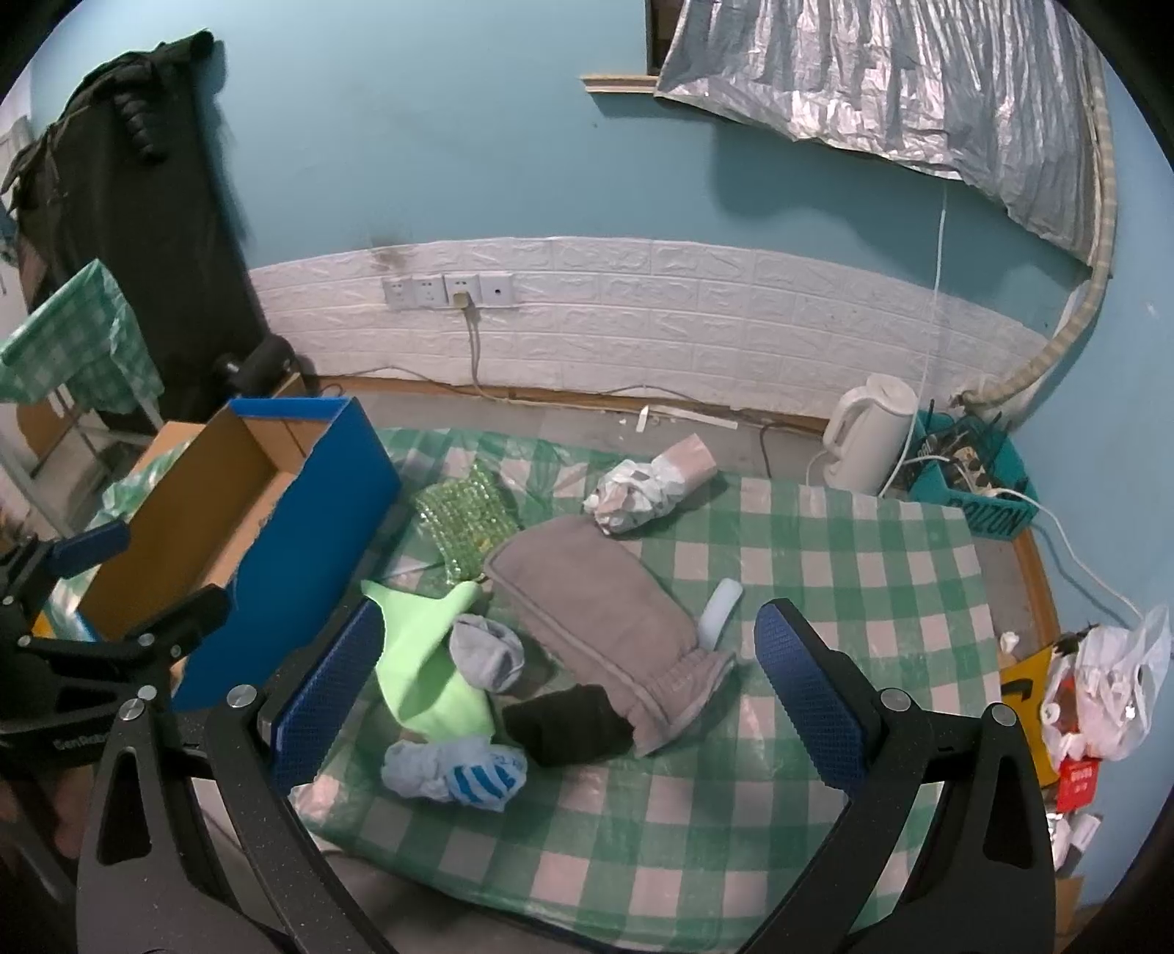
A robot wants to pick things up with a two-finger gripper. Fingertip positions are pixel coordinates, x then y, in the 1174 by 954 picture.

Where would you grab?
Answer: [[448, 818], [461, 729]]

